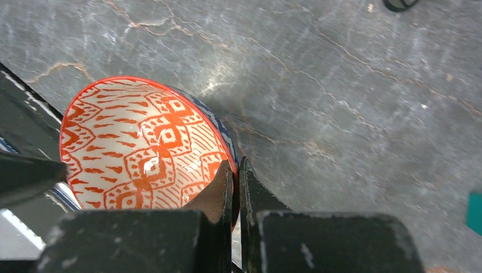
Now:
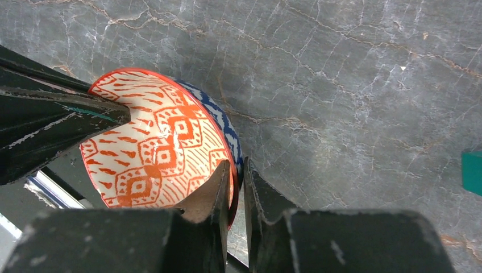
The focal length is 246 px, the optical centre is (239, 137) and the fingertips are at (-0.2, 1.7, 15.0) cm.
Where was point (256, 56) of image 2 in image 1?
[280, 77]
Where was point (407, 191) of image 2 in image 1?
[413, 223]
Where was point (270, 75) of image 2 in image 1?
[292, 98]
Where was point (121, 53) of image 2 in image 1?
[141, 58]
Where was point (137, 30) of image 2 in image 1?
[159, 37]
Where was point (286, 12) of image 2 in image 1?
[315, 38]
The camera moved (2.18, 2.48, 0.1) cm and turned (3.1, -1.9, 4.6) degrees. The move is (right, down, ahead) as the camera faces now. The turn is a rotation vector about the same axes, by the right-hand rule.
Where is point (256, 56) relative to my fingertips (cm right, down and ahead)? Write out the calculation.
Same point in image 1: (280, 77)
Lens distortion: small
Without the rotation = (280, 77) rotated by (-3.1, 1.9, -4.6) degrees = (283, 87)
Shift in y = 87 - 56 = 31 px
Pixels from centre = 87 - 137 = -50 px
Depth = (focal length * move down - pixels from centre * move ahead) / shift = (246 * 2.48 - (-50) * 0.1) / 31 = (610.08 - (-5)) / 31 = 615.08 / 31 = 19.8 cm
Right of the camera = (x - centre x) * depth / focal length = (256 - 239) * 19.8 / 246 = 1.4 cm
Down from the camera = (y - centre y) * depth / focal length = (56 - 137) * 19.8 / 246 = -6.5 cm
From the fingertips = (right, down, depth) - fingertips = (1.4, -6.5, 19.8) - (-0.2, 1.7, 15.0) = (1.6, -8.2, 4.8) cm
Between the fingers? no
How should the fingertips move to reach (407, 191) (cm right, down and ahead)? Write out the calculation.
Same point in image 1: (413, 223)
Lens distortion: small
Without the rotation = (413, 223) rotated by (-3.1, 1.9, -4.6) degrees = (436, 225)
Shift in y = 225 - 191 = 34 px
Pixels from centre = 225 - 137 = 88 px
Depth = (focal length * move down - pixels from centre * move ahead) / shift = (246 * 2.48 - 88 * 0.1) / 34 = (610.08 - 8.8) / 34 = 601.28 / 34 = 17.7 cm
Right of the camera = (x - centre x) * depth / focal length = (407 - 239) * 17.7 / 246 = 12.1 cm
Down from the camera = (y - centre y) * depth / focal length = (191 - 137) * 17.7 / 246 = 3.9 cm
From the fingertips = (right, down, depth) - fingertips = (12.1, 3.9, 17.7) - (-0.2, 1.7, 15.0) = (12.3, 2.2, 2.7) cm
Between the fingers? no
